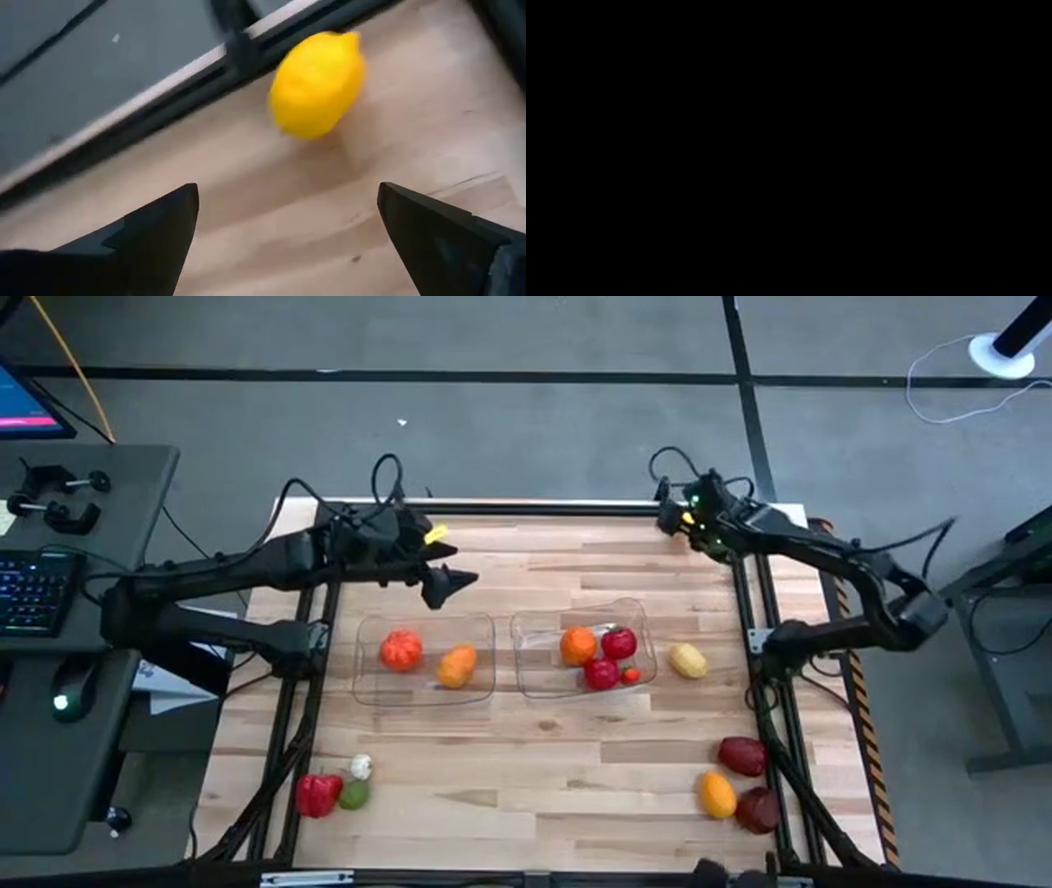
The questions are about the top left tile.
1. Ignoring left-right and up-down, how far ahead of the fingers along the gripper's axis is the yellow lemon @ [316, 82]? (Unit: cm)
5.4 centimeters.
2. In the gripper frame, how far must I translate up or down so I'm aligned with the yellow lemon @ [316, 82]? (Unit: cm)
3.9 centimeters up.
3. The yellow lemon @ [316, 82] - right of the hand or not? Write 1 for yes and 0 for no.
1
